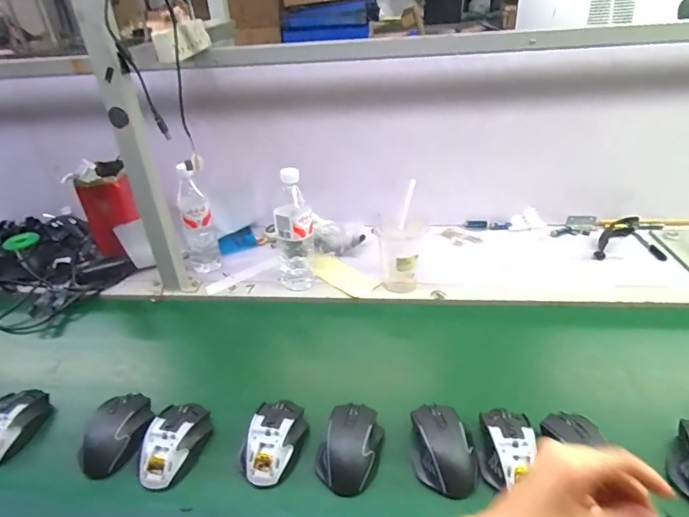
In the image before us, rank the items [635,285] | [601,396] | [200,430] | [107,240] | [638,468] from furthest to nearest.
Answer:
[107,240], [635,285], [601,396], [200,430], [638,468]

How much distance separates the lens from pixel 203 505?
1.727 ft

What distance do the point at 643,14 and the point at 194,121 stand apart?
0.935 meters

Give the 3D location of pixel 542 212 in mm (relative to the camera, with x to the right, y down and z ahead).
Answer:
(439, -102, 1025)

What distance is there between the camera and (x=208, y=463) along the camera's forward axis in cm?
57.3

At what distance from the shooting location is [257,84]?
2.998 feet

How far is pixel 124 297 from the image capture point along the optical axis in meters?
0.909

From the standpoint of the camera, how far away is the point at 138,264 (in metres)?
0.947

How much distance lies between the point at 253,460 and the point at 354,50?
774 millimetres

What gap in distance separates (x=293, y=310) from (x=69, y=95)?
930 millimetres

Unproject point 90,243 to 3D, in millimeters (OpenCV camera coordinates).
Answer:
(-593, -34, 1041)

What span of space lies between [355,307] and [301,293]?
121 mm

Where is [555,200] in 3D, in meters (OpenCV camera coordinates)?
(0.462, -0.127, 1.016)

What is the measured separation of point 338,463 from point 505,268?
0.545 metres

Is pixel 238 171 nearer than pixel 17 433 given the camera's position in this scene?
No

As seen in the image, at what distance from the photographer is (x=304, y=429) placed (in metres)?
0.590

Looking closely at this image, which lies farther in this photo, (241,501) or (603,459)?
(241,501)

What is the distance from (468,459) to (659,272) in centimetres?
58.5

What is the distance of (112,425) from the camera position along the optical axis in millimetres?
600

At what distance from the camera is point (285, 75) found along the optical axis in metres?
0.924

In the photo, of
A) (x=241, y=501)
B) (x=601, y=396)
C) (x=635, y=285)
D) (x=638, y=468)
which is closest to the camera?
(x=638, y=468)

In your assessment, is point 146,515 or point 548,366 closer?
point 146,515

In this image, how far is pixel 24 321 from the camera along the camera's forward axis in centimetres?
86.1
